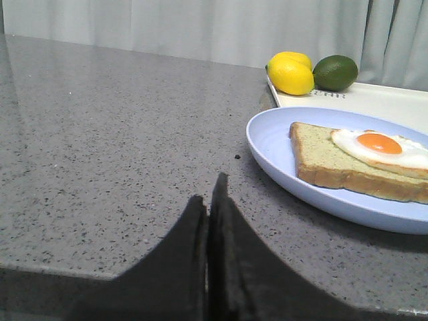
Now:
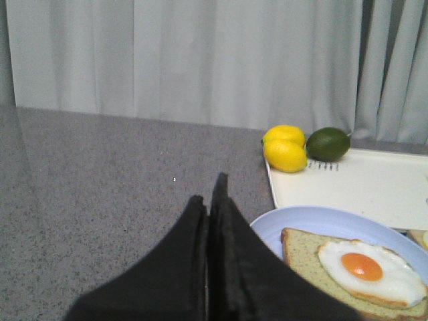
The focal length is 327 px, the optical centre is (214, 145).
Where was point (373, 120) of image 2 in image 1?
[379, 60]
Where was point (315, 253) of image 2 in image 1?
[328, 137]
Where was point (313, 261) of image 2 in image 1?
[326, 143]
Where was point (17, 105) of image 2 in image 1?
[6, 34]
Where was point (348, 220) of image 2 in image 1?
[360, 122]
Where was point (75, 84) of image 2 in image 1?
[68, 12]
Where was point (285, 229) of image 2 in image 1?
[294, 123]
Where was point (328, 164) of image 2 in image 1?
[335, 93]
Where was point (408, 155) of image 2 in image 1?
[415, 90]
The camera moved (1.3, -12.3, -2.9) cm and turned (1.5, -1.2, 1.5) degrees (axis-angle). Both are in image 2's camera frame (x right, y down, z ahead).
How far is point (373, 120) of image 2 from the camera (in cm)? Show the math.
Match in image 1: (379, 60)
Lens distortion: small
With the camera's turn undone = (379, 60) rotated by (-1.5, 1.2, -1.5) degrees = (384, 64)
Disparity in y = 64 − 120 = -56 px
Pixels from centre = 64 − 145 = -81 px
Depth = (focal length × move down − pixels from centre × move ahead) ÷ disparity = (327 × (-12.3) − (-81) × (-2.9)) ÷ (-56) = (-4022.1 − 234.9) ÷ (-56) = -4257 ÷ (-56) = 76.0 cm
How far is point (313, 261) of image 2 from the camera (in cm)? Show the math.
Match in image 1: (326, 143)
Lens distortion: small
With the camera's turn undone = (326, 143) rotated by (-1.5, 1.2, -1.5) degrees = (334, 149)
Disparity in y = 149 − 261 = -112 px
Pixels from centre = 149 − 145 = 4 px
Depth = (focal length × move down − pixels from centre × move ahead) ÷ disparity = (327 × (-12.3) − 4 × (-2.9)) ÷ (-112) = (-4022.1 − (-11.6)) ÷ (-112) = -4010.5 ÷ (-112) = 35.8 cm
